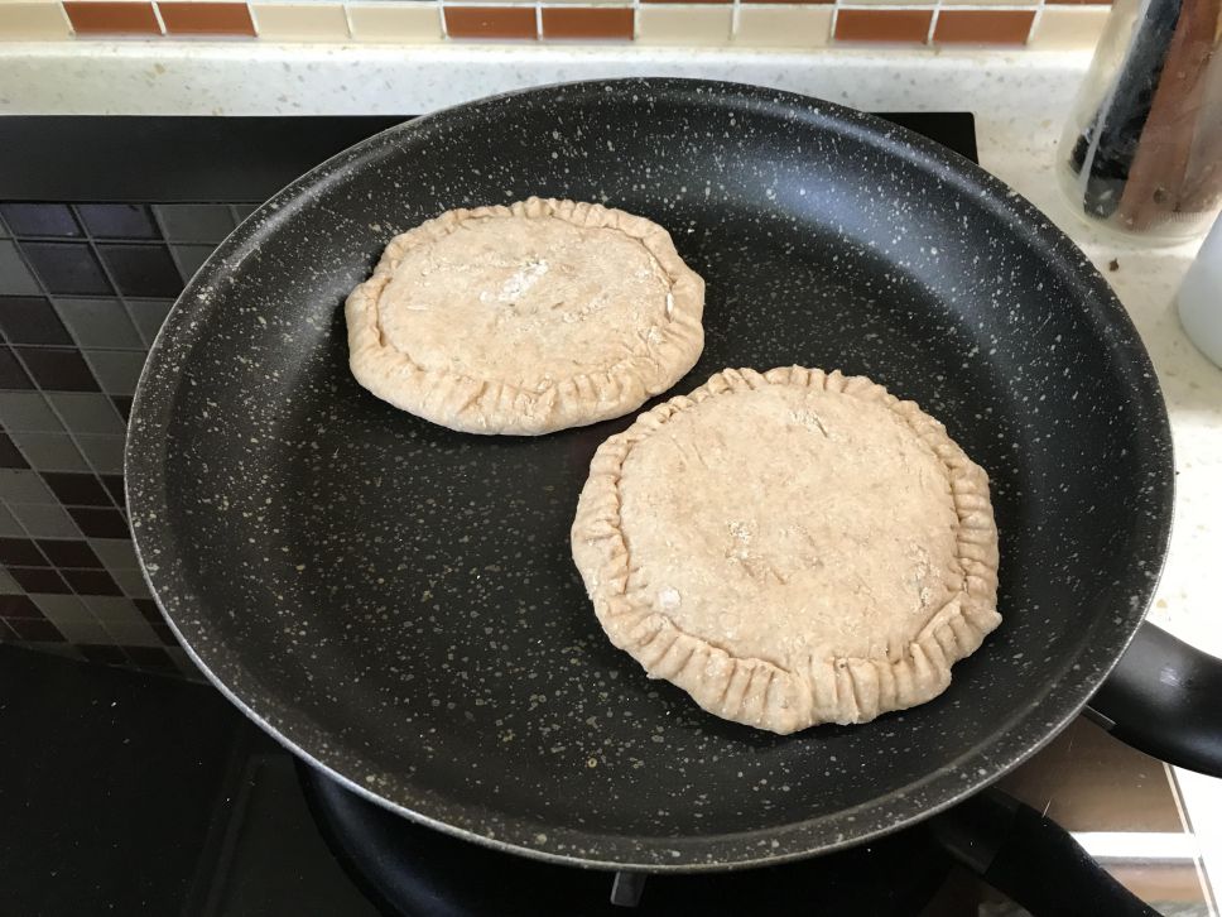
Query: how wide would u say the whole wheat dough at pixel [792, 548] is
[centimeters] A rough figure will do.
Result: 13
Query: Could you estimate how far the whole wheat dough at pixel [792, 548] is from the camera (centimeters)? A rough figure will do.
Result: 47
